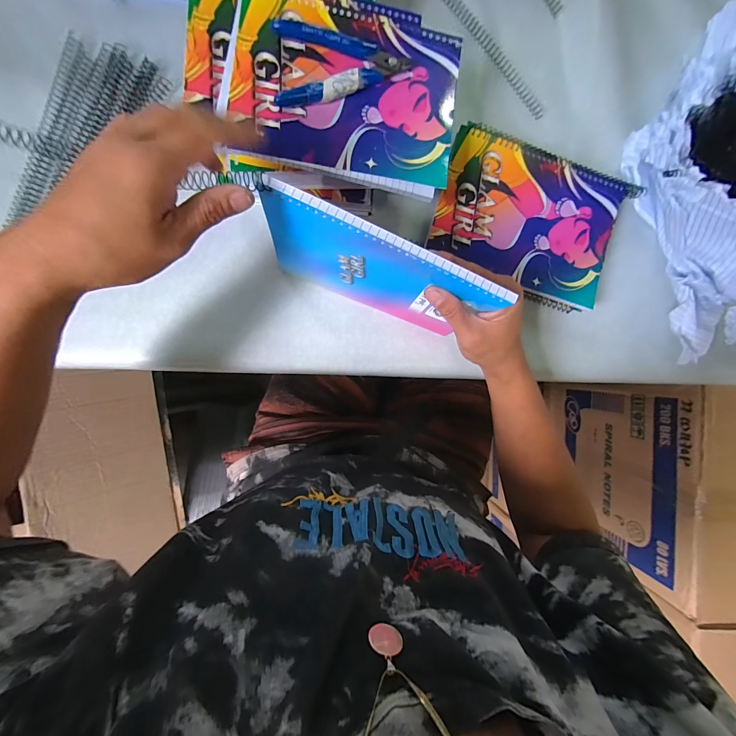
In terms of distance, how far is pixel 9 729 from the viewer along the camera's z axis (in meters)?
0.113

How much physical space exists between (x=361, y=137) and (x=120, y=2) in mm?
319

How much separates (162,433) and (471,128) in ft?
2.025

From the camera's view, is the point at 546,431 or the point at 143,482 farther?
the point at 143,482

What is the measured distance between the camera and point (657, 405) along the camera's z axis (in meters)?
0.510

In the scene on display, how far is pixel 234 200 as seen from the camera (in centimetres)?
20.1

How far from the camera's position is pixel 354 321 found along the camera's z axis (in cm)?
36.5

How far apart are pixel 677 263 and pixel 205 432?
3.529 ft

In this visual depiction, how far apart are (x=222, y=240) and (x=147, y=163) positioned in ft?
0.631

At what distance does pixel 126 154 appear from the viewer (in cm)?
16.5

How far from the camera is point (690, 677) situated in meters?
0.188

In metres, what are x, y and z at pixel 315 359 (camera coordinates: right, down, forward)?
(-0.058, -0.009, 0.363)

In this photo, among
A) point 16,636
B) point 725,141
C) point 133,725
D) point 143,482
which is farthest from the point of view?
point 143,482

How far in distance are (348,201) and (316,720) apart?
0.374m

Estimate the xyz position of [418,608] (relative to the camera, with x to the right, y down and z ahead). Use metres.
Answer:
(0.031, 0.148, 0.202)

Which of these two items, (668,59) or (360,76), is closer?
(360,76)

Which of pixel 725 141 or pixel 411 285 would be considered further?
pixel 725 141

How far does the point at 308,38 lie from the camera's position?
28.6cm

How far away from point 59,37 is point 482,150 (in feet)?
1.510

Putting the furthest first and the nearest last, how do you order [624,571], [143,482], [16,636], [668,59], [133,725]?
[143,482]
[668,59]
[624,571]
[16,636]
[133,725]

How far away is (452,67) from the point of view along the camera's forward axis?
0.993 feet

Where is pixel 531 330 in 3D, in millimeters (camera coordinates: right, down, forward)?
(194, -45, 389)

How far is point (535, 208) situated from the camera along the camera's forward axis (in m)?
0.360
